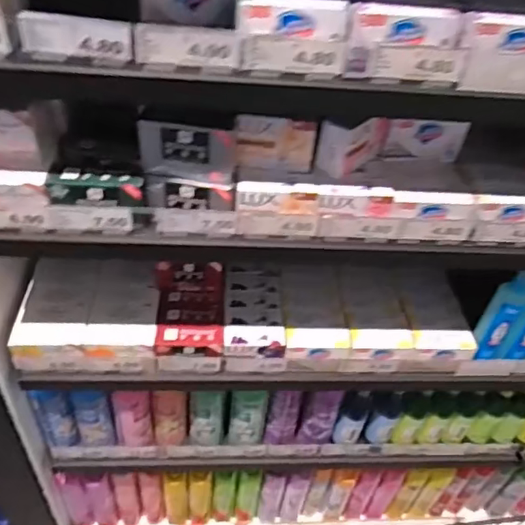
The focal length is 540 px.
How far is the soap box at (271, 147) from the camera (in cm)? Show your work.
Endpoints: (236, 138), (314, 148)
True size ≈ 8.7 cm
Size in pixels = sqrt((314 - 236)^2 + (148 - 138)^2) = 79 px
Distance from the camera = focal length * true size / size in pixels = 540 * 8.7 / 79 = 59.5 cm
